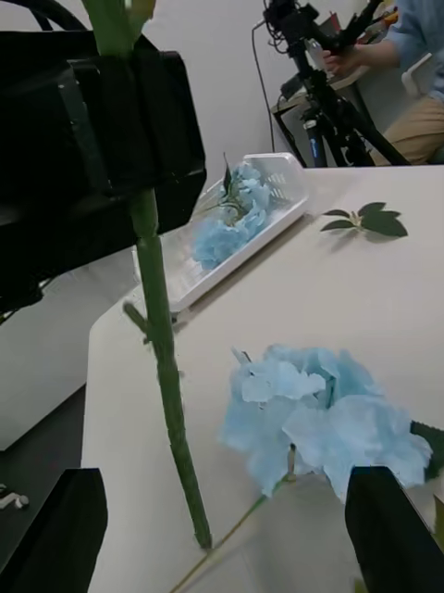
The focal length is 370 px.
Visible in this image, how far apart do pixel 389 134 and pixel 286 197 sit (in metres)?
0.83

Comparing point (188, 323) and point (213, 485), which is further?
point (188, 323)

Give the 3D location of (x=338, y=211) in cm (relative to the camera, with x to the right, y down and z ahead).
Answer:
(20.4, -14.5, 61.3)

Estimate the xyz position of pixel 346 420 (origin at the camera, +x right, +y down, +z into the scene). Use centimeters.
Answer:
(8.6, 8.1, 24.0)

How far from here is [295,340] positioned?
468 mm

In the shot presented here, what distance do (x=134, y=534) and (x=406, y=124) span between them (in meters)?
1.48

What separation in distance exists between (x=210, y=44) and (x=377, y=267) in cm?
214.6

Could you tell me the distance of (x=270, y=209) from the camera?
0.83m

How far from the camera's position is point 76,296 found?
2409 mm

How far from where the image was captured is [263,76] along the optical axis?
87.49 inches

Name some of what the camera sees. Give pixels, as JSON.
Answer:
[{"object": "hanging stem", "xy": [161, 342]}]

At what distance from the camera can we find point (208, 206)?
0.89 meters

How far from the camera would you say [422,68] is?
134.6 centimetres

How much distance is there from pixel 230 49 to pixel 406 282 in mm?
2220

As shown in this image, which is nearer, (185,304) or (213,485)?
(213,485)

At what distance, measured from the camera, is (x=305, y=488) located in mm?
313

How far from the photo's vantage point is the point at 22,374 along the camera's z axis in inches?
98.74

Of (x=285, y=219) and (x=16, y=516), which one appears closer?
(x=285, y=219)
